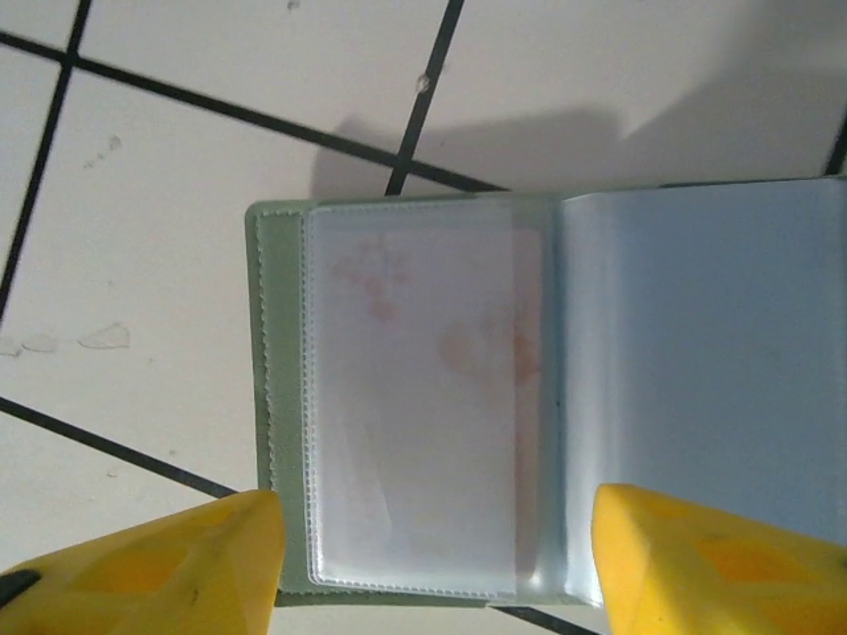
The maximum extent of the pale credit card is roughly 4 inches.
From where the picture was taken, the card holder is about 5 inches away.
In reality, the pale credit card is 2 inches wide.
